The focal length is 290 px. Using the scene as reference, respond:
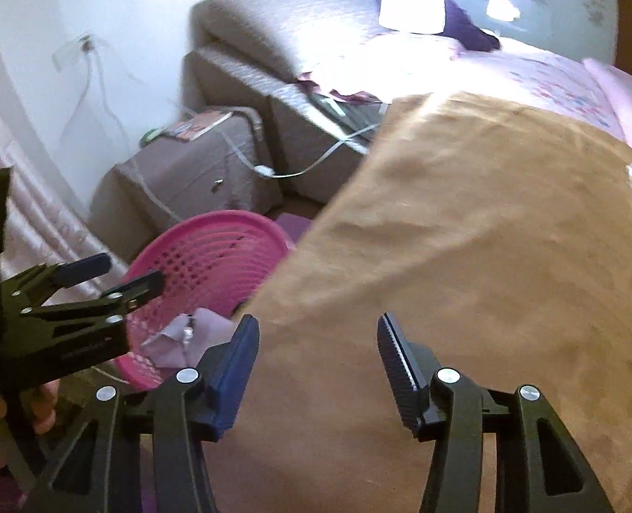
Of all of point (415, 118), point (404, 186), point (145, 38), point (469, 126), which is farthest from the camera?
point (145, 38)

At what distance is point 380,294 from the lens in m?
0.147

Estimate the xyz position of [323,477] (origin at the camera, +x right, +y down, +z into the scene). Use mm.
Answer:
(3, 94, 96)

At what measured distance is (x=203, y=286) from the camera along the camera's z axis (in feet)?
1.152

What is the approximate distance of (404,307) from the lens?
0.140 meters

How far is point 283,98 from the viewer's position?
2.642ft

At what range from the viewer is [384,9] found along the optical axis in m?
0.548

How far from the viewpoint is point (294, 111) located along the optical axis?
2.636 feet

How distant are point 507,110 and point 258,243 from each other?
0.327 m

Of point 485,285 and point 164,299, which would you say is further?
point 164,299

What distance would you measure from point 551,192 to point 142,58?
119.6cm

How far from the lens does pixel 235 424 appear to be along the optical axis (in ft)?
0.381

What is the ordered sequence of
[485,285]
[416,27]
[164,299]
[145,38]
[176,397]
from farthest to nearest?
[145,38]
[416,27]
[164,299]
[485,285]
[176,397]

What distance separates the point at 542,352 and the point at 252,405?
147 millimetres

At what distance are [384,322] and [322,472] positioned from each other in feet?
0.235

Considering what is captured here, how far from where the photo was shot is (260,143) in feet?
2.993

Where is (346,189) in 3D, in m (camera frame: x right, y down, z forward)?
(0.022, -0.049, 0.207)

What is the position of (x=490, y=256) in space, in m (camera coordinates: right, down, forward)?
(0.103, 0.000, 0.148)

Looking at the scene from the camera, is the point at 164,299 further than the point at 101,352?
Yes

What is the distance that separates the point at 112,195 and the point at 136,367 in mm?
953

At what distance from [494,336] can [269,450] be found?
12.0 cm

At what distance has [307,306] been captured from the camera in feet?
0.492
